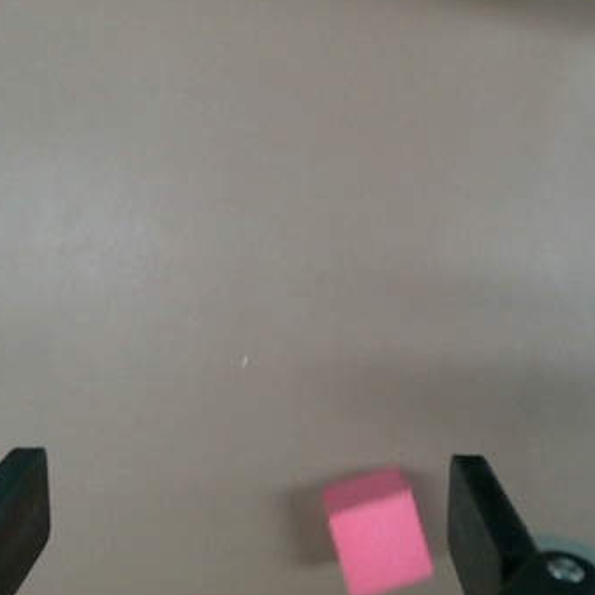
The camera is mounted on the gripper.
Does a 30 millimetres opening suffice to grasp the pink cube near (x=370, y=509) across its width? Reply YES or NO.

NO

